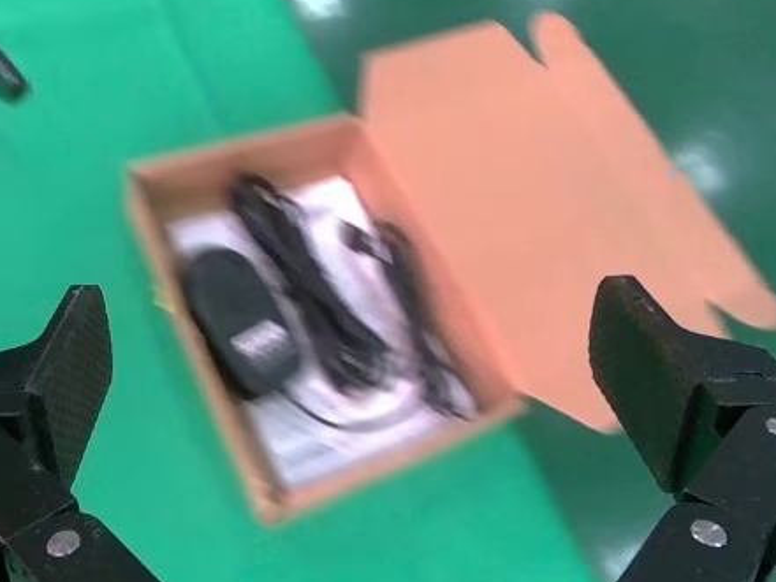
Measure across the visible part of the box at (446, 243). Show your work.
Actual size ≈ 28.1 cm
Edges: (366, 60), (520, 409)
Apparent size = sqrt((520 - 366)^2 + (409 - 60)^2) = 381 px
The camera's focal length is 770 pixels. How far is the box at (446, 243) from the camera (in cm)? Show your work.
Distance = focal length * actual size / apparent size = 770 * 28.1 / 381 = 56.8 cm
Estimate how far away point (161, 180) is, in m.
0.522
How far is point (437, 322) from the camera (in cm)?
54.7
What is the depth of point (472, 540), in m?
0.495
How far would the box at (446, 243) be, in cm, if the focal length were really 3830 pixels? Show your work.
Distance = focal length * actual size / apparent size = 3830 * 28.1 / 381 = 282.5 cm
